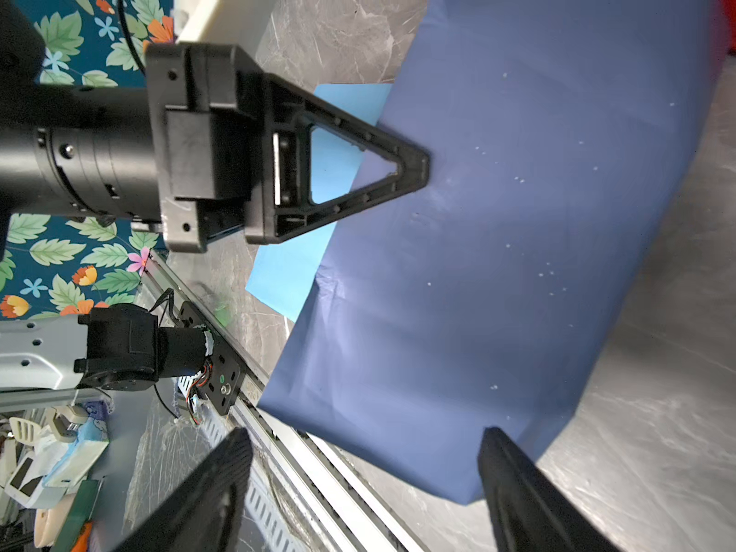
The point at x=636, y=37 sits 13.0 cm from the camera.
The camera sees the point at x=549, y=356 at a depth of 14.4 cm.
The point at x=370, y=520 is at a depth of 27.3 cm.
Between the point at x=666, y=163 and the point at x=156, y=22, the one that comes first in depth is the point at x=666, y=163.
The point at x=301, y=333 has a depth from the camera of 16.1 cm.
